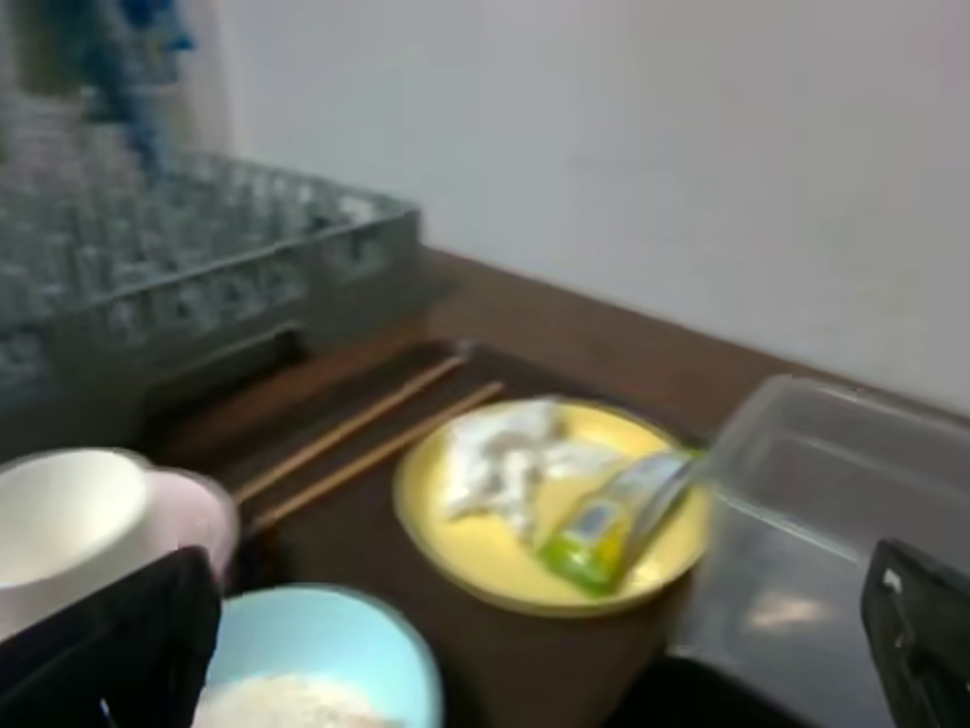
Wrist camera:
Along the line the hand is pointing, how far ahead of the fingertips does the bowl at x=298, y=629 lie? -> 13.4 centimeters
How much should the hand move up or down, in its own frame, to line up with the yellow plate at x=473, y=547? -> down: 17.5 centimeters
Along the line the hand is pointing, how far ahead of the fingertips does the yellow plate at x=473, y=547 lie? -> 21.9 centimeters
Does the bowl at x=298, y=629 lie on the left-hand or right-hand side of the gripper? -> left
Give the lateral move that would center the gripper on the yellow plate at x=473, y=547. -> left: 3.2 centimeters
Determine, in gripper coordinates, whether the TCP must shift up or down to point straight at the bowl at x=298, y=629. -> down
